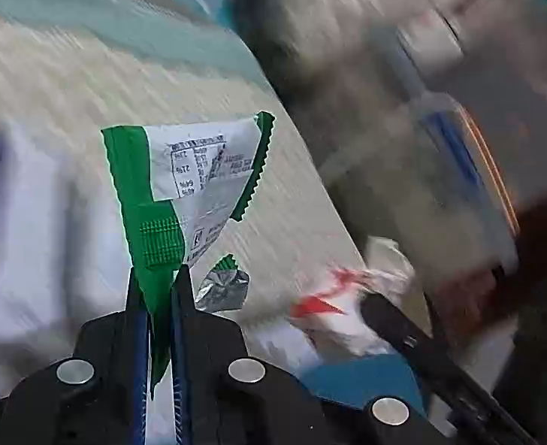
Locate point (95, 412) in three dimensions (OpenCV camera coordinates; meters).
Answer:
(-0.028, 0.033, 0.070)

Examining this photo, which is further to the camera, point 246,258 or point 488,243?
point 488,243

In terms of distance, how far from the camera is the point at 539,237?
4.587 feet

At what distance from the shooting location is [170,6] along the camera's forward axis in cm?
53.7

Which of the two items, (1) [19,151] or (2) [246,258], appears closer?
(1) [19,151]

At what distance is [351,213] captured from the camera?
0.825 meters

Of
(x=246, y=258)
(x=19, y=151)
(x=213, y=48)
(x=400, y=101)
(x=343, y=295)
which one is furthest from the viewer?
(x=400, y=101)

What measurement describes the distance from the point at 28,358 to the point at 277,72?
74.0cm

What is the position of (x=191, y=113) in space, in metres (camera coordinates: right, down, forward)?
(-0.082, -0.110, 0.455)

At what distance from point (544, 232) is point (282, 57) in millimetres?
1162

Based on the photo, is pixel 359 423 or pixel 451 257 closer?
pixel 359 423

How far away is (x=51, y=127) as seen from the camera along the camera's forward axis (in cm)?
28.9

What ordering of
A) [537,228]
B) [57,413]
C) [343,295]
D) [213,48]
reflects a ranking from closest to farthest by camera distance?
[57,413] → [343,295] → [213,48] → [537,228]

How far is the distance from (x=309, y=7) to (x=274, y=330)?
21.62 inches

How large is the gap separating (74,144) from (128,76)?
129 millimetres

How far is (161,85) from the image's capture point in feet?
1.442

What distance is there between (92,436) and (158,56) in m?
0.465

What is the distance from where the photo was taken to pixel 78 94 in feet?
1.077

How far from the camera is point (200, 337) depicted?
3.64 inches

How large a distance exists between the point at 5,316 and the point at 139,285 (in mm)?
90

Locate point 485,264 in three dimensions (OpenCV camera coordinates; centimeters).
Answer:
(38.8, 8.3, 77.5)

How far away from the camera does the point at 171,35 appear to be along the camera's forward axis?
1.661ft

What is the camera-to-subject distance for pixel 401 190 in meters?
0.771
